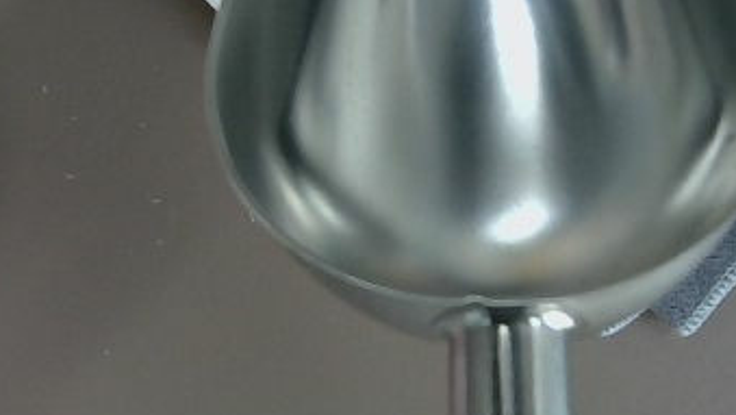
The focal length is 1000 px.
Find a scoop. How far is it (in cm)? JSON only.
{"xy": [502, 59], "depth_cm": 11.9}
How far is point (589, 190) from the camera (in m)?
0.117
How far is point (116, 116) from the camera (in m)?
0.339
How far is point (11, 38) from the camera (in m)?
0.333
